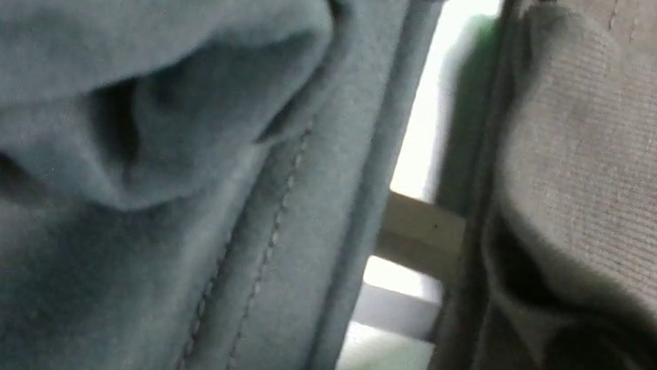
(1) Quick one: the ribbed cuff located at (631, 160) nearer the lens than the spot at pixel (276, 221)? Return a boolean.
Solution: False
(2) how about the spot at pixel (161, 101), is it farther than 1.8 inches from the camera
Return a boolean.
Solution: True
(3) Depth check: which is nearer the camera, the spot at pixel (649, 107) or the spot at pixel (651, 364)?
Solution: The spot at pixel (651, 364).
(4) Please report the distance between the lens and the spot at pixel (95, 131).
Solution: 3 inches.
